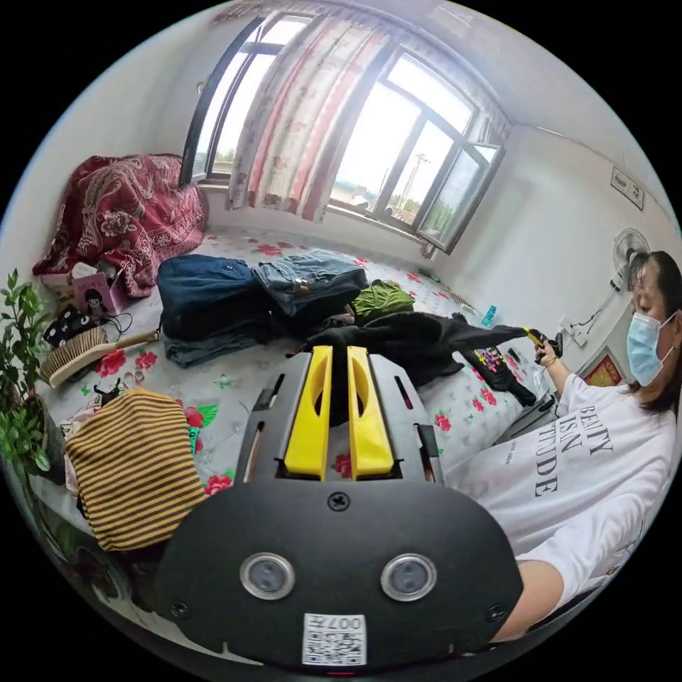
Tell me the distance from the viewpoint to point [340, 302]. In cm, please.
86.2 centimeters
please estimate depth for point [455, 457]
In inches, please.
27.7 inches
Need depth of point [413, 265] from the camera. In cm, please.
269.1 centimeters
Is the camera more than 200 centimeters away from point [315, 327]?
Nope
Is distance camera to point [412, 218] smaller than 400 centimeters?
Yep
